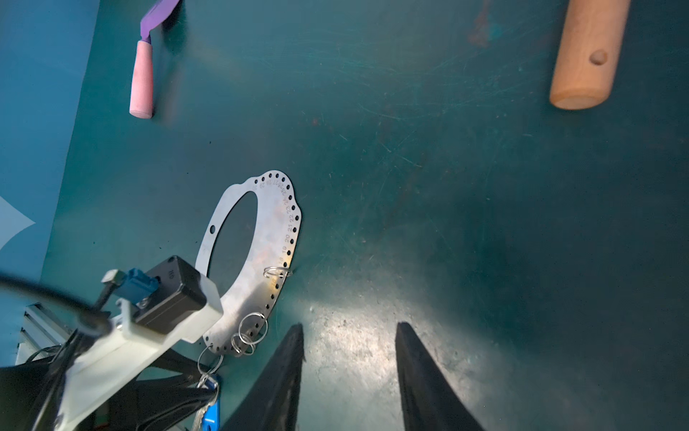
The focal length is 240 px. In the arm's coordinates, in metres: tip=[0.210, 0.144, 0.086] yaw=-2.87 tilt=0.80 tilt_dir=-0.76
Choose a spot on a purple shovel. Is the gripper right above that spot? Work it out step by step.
Purple shovel: pixel (142, 79)
Spot straight below the gripper: (397, 299)
Gap right in the picture: about -0.354 m
Gap up in the picture: about 0.256 m
Picture right, in the arm's axes = (cos(yaw), sin(yaw)) = (cos(-2.87), sin(-2.87)) = (-0.963, -0.268)
Picture up, in the arm's axes = (-sin(yaw), cos(yaw)) = (0.268, -0.963)
Move = gap right * picture right + gap up * picture up = -0.354 * (-0.963, -0.268) + 0.256 * (0.268, -0.963) = (0.410, -0.152) m
Target = tip + move = (0.210, 0.144) + (0.410, -0.152) = (0.620, -0.008) m
Distance to move = sqrt(0.410^2 + (-0.152)^2) = 0.437 m
Lined up (within 0.02 m)? 0.437 >= 0.02, so no
